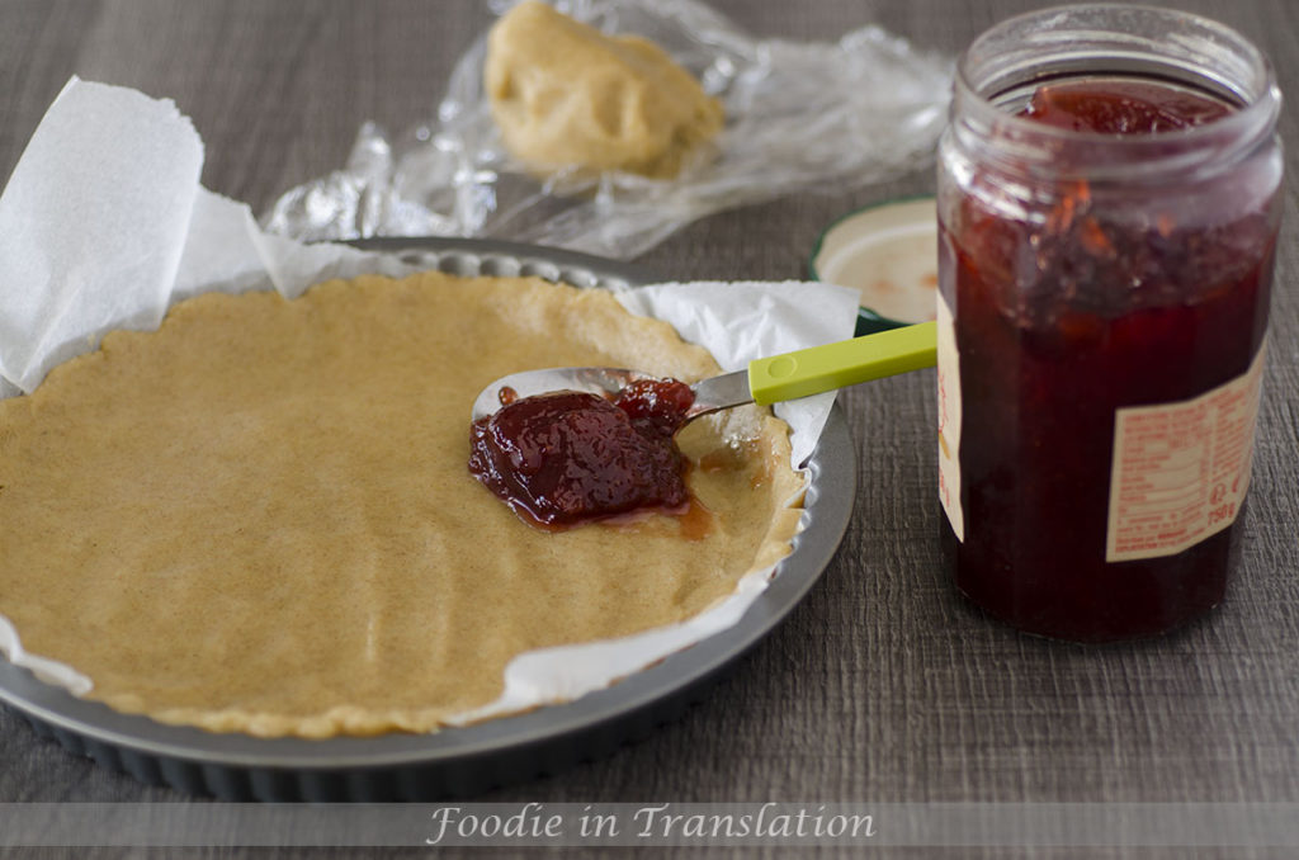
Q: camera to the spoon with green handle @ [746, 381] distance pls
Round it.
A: 24 in, roughly.
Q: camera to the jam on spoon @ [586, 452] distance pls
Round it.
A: 23 in, roughly.
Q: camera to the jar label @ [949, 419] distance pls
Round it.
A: 21 in, roughly.
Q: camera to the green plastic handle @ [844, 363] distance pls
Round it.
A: 23 in, roughly.
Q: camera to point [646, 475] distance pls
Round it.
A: 23 in, roughly.
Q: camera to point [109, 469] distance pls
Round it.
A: 24 in, roughly.
